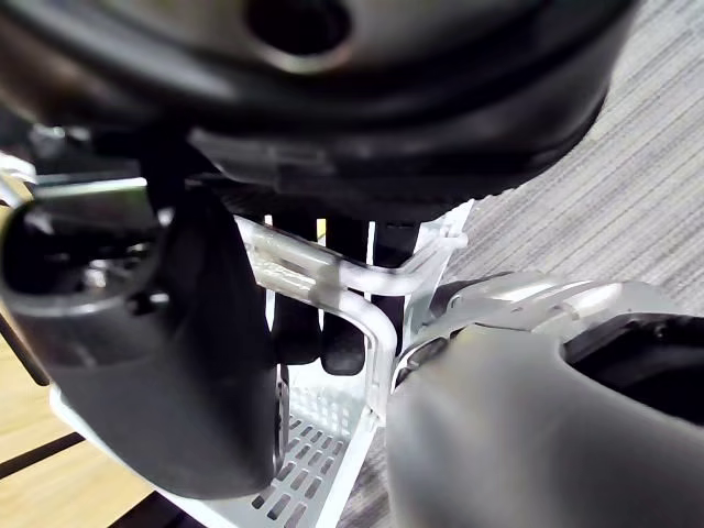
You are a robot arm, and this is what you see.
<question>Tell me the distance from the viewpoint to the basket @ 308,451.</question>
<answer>0.313 metres</answer>
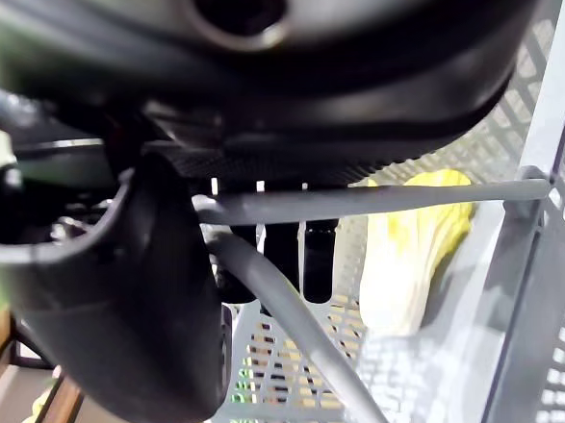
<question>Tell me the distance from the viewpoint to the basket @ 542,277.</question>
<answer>0.142 metres</answer>
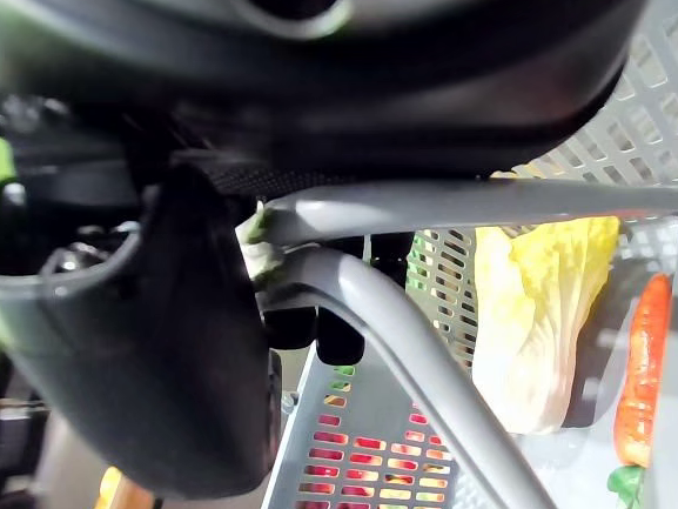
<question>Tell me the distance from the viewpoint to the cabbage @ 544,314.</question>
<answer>0.230 metres</answer>
